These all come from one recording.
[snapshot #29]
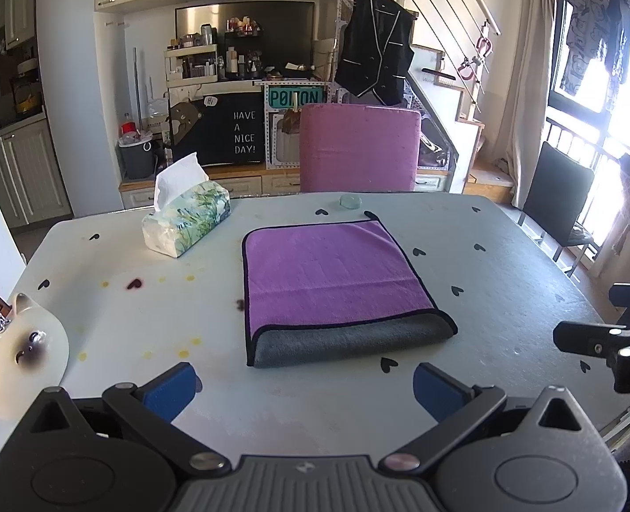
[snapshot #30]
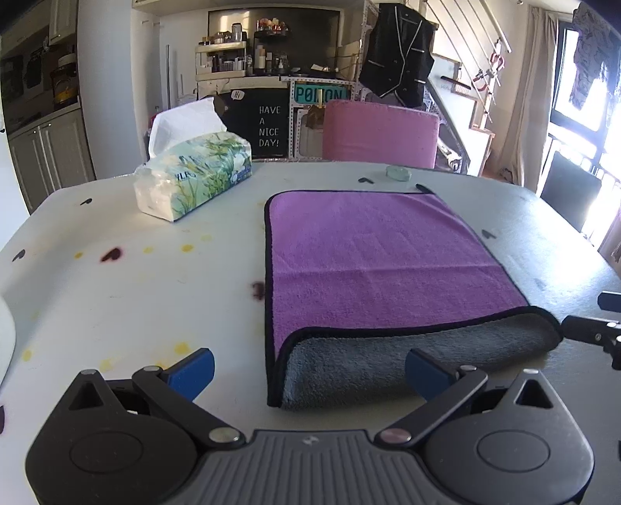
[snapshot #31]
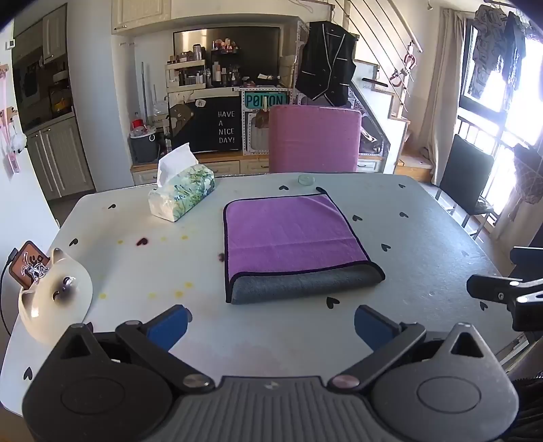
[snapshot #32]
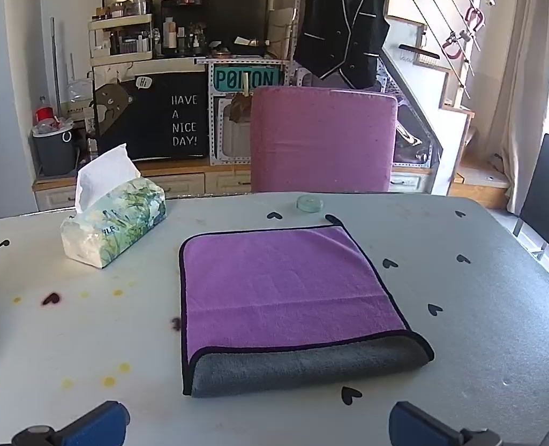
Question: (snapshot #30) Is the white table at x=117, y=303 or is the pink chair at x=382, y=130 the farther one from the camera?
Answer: The pink chair

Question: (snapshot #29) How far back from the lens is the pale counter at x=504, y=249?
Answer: About 66.1 cm

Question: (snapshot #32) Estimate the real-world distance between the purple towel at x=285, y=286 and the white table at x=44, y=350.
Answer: About 33.8 cm

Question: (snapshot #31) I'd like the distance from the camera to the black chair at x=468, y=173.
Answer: About 131.1 cm

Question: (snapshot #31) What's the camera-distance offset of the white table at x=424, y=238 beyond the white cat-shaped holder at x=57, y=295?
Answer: About 27.0 cm

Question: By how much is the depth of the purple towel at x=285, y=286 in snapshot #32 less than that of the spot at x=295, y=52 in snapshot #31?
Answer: 94.8 cm

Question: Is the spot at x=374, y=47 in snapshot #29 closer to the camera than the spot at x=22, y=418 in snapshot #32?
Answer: No

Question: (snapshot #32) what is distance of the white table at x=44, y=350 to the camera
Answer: About 42.1 cm

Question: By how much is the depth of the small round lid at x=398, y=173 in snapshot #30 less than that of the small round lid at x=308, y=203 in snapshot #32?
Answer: 27.6 cm

